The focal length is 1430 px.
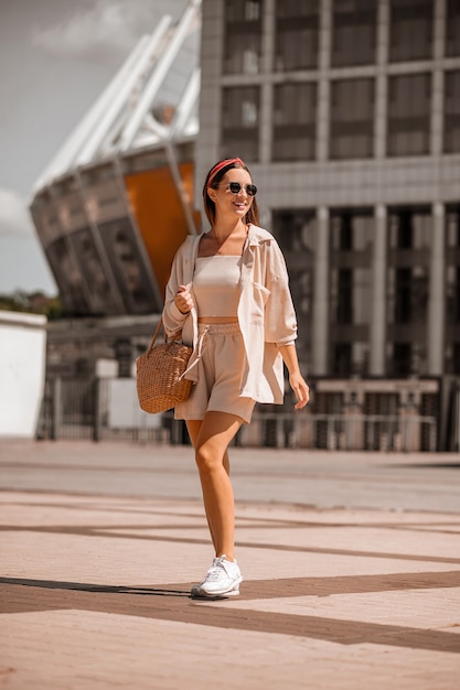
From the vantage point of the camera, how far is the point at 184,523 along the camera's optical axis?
12.0 metres

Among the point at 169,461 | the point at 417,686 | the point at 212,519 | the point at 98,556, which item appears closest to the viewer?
the point at 417,686

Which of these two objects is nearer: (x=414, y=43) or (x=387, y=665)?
(x=387, y=665)

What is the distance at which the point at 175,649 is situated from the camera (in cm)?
485

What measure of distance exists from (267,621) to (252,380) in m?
1.37

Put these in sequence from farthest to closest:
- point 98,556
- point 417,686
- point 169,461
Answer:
point 169,461
point 98,556
point 417,686

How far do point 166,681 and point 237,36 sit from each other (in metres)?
62.3

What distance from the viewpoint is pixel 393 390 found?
40688 millimetres

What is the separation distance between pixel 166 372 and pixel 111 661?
2308 millimetres

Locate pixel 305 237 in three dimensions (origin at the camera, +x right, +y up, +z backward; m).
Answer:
(3.52, 5.05, -67.06)

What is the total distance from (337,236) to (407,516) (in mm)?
53748

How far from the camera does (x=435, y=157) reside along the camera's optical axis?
61.9 meters

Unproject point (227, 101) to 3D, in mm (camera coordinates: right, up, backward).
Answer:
(-101, 11163, -65562)

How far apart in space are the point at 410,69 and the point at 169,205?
20.4 meters

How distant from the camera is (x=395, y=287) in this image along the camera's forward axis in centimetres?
6700

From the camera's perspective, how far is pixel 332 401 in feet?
137

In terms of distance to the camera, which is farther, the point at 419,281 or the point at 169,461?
the point at 419,281

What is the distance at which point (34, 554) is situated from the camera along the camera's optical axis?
845cm

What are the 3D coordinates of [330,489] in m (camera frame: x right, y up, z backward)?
(1.32, -1.90, -18.75)

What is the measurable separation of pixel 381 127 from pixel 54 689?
60280 mm

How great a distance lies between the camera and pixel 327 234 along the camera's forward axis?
6556 cm

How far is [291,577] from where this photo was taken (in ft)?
24.6

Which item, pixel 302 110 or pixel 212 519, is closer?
pixel 212 519
